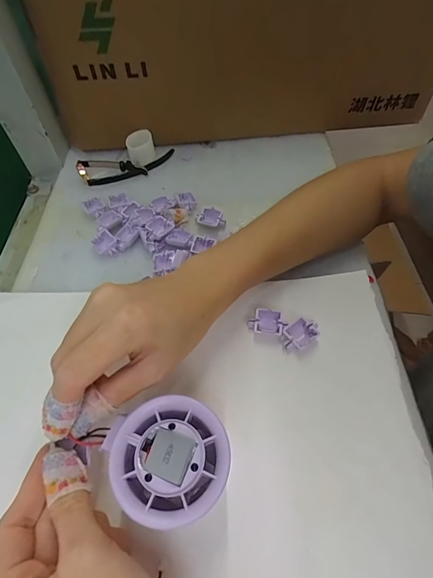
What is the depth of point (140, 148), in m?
0.368
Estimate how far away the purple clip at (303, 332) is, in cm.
25.0
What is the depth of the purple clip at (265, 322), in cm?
25.8
